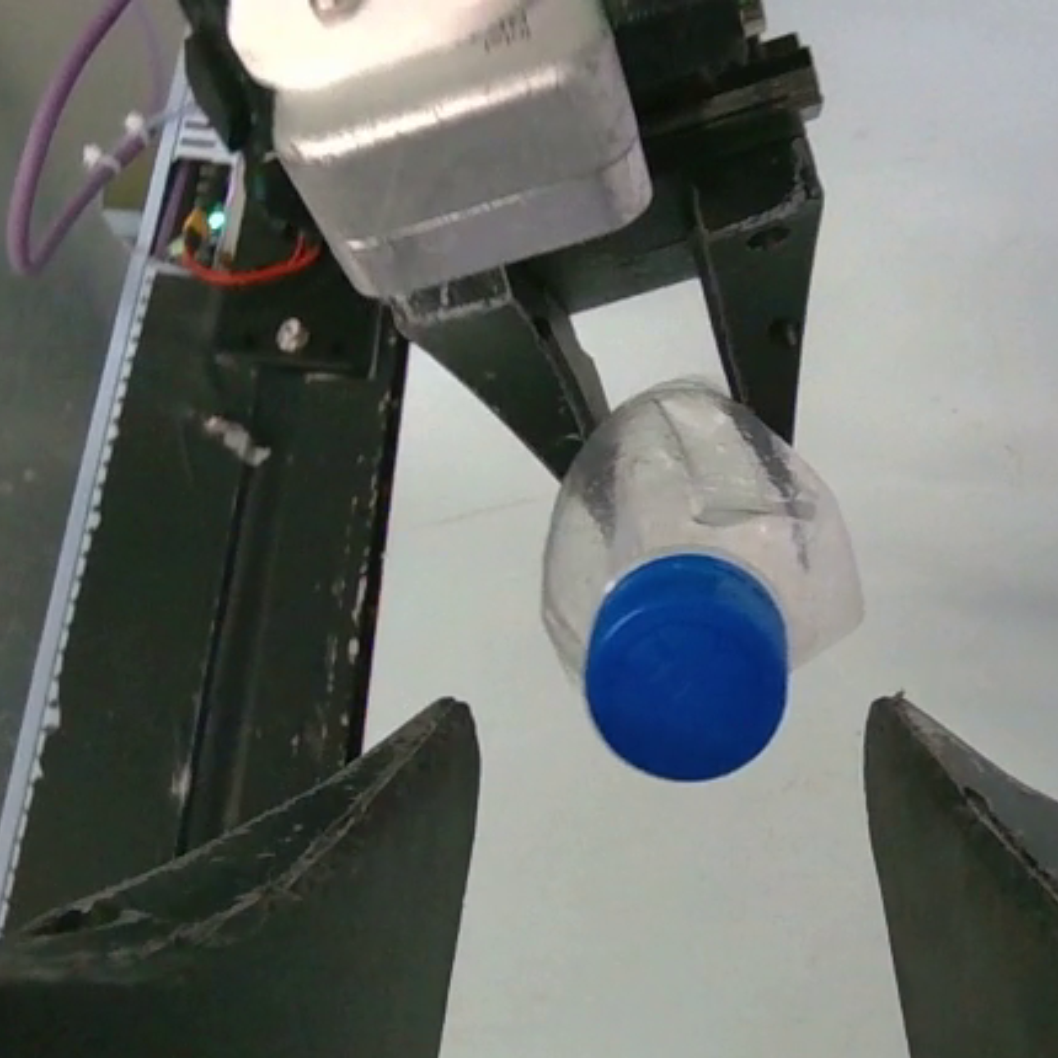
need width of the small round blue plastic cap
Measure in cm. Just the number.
2.7
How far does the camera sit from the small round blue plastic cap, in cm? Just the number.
14.4
